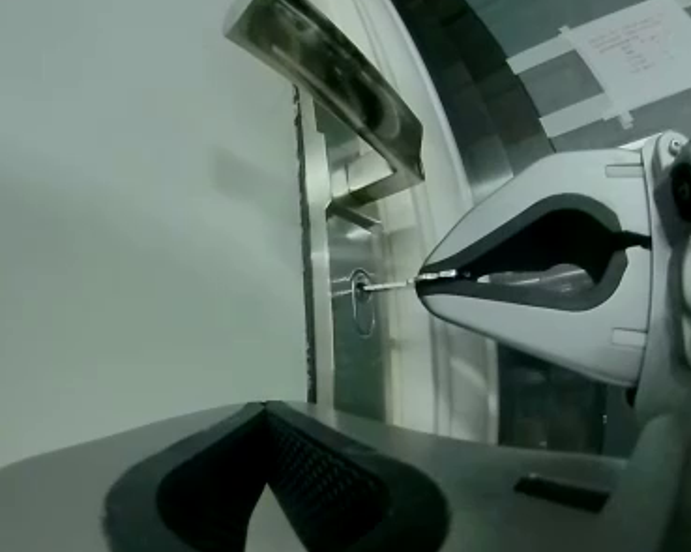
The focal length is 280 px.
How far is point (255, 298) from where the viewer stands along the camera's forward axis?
12.1 cm

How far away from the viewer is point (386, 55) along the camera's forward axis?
284 millimetres

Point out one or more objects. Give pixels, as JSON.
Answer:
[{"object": "key", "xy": [390, 287]}]

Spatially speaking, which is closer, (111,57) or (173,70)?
(111,57)

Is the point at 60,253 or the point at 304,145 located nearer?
the point at 60,253

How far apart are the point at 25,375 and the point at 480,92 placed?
72.2cm

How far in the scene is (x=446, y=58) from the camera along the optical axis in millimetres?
542

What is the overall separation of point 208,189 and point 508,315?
14.0 centimetres

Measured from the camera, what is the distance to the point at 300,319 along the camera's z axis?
0.14 m

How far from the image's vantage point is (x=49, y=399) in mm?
49

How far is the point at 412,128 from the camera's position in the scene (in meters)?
0.13

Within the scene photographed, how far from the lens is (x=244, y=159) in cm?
12.9

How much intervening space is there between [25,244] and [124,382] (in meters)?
0.06

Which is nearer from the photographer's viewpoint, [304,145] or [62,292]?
[62,292]

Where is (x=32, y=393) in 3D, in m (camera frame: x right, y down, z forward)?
(-0.084, 0.036, 0.045)

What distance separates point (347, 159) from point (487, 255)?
103 millimetres

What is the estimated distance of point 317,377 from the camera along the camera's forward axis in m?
0.14

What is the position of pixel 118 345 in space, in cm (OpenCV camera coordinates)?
(-7.1, 2.4, 7.0)
